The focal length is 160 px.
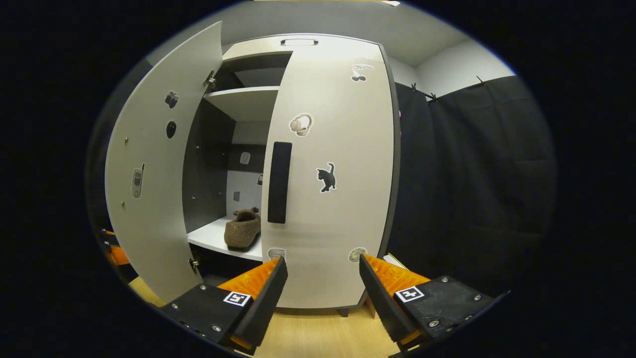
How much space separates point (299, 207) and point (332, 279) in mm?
203

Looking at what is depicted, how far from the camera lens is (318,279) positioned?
287 mm

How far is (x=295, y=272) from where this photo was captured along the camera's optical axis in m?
0.281

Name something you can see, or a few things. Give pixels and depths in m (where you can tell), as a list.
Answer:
- fuzzy brown shoe [243, 229]: 0.304 m
- white shelf [211, 237]: 0.343 m
- shoe cabinet [297, 43]

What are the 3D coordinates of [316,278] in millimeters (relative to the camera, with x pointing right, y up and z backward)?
(-6, -233, -286)

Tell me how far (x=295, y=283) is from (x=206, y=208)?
0.400 meters

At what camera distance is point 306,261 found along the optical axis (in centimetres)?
28.1

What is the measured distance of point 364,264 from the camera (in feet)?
0.394

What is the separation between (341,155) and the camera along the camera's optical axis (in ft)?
0.907

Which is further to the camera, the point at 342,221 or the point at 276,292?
the point at 342,221

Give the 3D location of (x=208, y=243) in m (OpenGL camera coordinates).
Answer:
(-0.277, -0.173, -0.300)

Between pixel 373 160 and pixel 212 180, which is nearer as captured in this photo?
pixel 373 160

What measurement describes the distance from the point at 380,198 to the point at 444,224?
0.802m

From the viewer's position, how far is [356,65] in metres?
0.271

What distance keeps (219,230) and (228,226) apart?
17.2cm

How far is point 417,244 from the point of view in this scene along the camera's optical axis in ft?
2.497

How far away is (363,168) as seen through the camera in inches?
11.11

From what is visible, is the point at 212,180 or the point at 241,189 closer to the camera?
the point at 212,180
